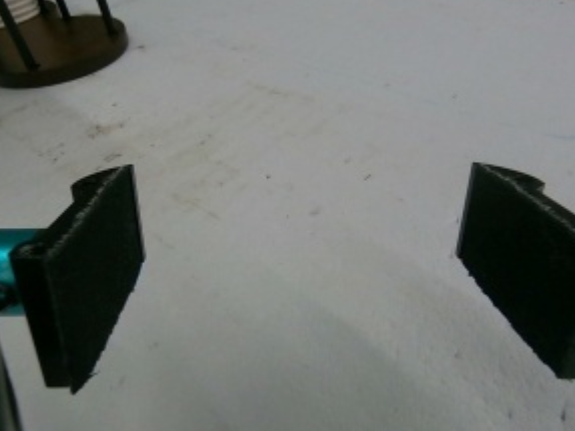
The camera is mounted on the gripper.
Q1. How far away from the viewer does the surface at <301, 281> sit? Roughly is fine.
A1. Somewhere near 16 centimeters.

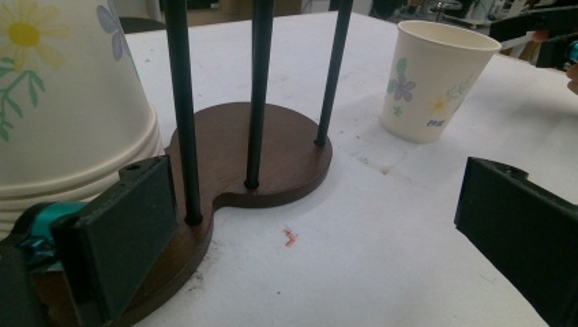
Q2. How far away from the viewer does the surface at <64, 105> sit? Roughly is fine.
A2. Somewhere near 9 centimeters.

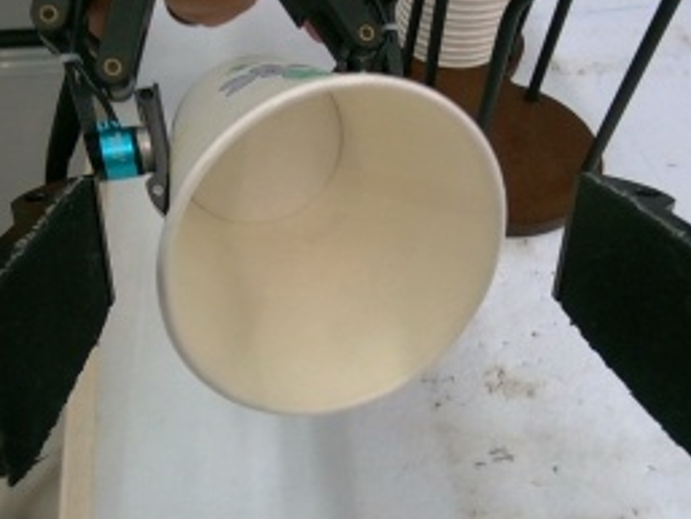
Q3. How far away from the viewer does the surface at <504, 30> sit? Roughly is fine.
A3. Somewhere near 22 centimeters.

